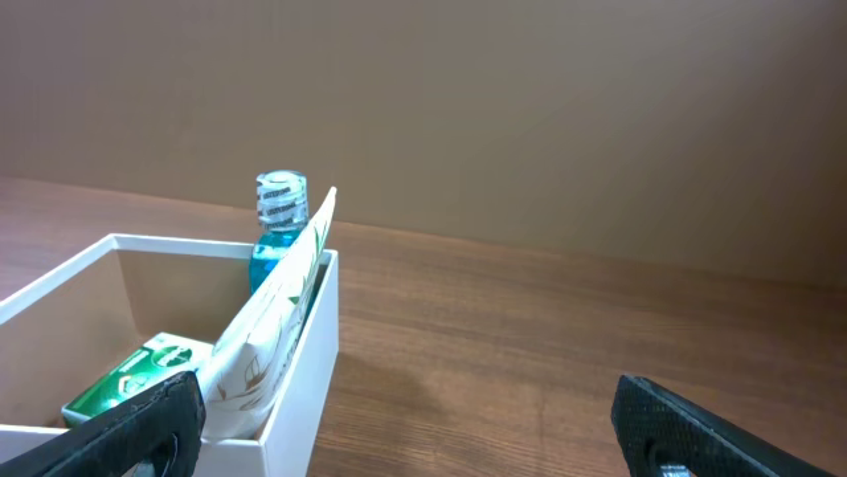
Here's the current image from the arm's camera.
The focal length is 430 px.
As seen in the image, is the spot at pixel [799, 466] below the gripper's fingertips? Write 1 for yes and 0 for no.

1

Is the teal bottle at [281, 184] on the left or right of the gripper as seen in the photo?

Left!

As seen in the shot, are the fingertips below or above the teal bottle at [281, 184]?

Below

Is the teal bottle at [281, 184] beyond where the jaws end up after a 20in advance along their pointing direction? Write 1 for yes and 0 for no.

0

